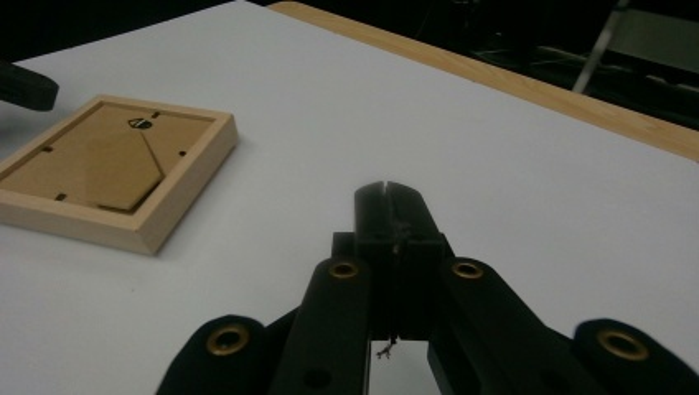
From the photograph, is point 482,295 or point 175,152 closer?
point 482,295

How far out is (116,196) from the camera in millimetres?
209

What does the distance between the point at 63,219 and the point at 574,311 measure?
0.971ft

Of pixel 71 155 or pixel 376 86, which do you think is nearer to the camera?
pixel 71 155

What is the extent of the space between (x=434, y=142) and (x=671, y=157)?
0.654 ft

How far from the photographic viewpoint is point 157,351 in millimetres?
179

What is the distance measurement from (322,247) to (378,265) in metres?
0.150

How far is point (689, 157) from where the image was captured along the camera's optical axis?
329 mm

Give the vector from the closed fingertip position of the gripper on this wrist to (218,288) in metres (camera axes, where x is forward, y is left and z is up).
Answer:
(0.092, 0.083, -0.046)

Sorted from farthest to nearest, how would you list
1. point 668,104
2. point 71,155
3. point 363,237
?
point 668,104
point 71,155
point 363,237

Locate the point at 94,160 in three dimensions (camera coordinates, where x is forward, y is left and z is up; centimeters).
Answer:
(23.4, 16.7, 2.4)

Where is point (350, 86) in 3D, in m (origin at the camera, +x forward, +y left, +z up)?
(0.372, -0.001, 0.115)

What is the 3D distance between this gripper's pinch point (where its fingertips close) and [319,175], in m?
0.166

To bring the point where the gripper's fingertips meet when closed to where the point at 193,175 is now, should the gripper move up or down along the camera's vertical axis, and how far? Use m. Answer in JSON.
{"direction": "up", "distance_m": 0.021}

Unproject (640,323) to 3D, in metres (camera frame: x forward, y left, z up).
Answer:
(0.194, -0.159, -0.069)

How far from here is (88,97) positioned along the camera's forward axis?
1.134ft

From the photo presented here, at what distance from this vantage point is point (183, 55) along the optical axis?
1.371ft

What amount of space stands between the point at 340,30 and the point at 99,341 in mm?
483

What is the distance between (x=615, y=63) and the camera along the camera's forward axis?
1.690 meters

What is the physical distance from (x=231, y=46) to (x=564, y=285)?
1.390 feet

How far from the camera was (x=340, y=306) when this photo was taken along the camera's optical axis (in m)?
0.062

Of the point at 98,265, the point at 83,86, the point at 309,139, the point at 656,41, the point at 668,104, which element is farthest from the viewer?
the point at 668,104

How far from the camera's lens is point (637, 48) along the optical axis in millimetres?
1330

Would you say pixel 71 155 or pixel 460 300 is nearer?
pixel 460 300

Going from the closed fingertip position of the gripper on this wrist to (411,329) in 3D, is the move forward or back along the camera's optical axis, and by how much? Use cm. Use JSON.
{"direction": "back", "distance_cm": 3.1}

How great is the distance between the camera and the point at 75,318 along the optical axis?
0.624 ft

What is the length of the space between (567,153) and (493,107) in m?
0.082
